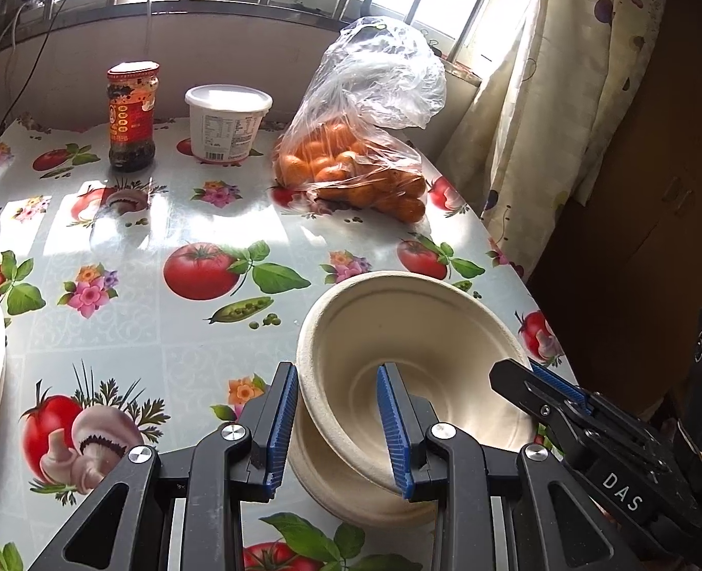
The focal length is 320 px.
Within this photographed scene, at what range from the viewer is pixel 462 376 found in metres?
0.18

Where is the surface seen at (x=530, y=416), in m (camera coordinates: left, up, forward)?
(-0.095, -0.068, 0.136)

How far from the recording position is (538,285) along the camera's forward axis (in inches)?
36.04

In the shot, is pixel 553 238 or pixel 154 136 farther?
pixel 553 238

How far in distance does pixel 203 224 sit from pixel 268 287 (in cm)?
10.3

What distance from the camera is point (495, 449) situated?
74 mm

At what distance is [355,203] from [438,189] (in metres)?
0.17

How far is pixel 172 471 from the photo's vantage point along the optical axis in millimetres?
62

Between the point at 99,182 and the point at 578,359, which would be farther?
the point at 578,359

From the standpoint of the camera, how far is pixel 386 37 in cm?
27.3

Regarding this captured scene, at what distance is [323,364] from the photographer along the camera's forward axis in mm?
151

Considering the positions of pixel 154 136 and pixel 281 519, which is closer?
pixel 281 519

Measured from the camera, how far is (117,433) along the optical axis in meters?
0.14

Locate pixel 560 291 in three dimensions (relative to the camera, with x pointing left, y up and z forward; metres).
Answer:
(-0.676, -0.017, 0.849)

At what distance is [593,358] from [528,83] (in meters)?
0.80

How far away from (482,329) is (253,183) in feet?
1.04

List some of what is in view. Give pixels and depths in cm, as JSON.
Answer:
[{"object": "curtain", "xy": [541, 101], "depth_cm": 40.6}, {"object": "white tub", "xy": [228, 121], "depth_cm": 32.7}, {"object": "flowered tablecloth", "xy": [183, 338], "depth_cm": 20.8}, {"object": "beige paper bowl", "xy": [413, 338], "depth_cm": 19.3}, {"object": "red-labelled jar", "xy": [132, 116], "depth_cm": 25.9}]

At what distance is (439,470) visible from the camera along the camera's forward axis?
6.9 centimetres
